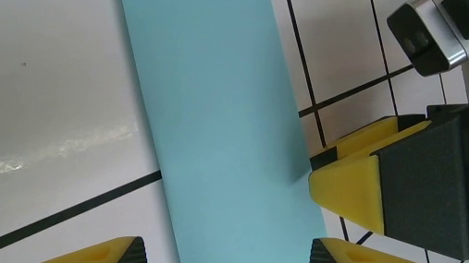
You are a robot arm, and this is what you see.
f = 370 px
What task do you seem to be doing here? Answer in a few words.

Possibly handling a light blue strip

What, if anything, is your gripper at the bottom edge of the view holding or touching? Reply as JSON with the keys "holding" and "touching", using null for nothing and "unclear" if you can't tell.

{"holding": null, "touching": "unclear"}

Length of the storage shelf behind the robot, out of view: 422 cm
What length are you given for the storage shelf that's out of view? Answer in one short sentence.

The storage shelf is given as 422 cm long.

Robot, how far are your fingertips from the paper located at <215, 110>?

Approx. 9.9 centimeters

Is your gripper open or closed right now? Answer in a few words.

It looks open

